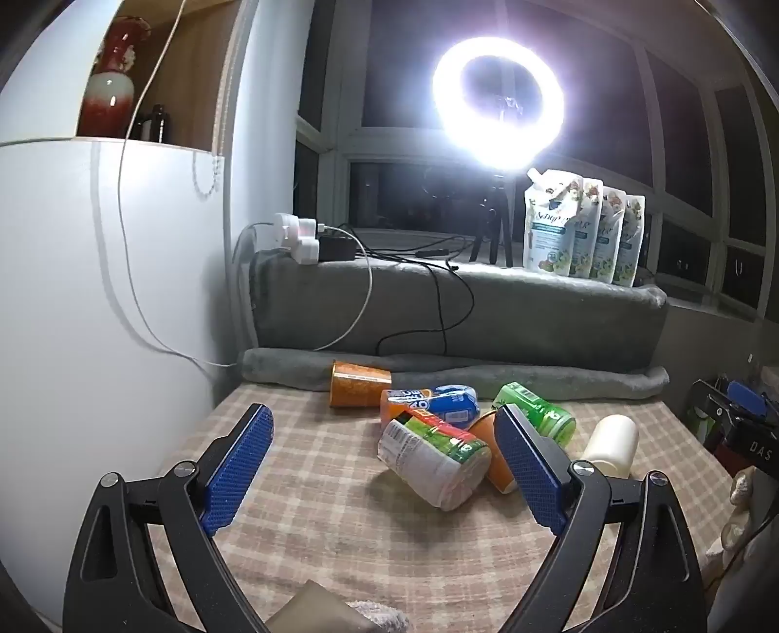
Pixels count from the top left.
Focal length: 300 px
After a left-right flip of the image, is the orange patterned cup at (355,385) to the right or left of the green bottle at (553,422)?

Right.

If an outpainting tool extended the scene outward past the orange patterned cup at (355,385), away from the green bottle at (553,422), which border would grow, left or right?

Left.

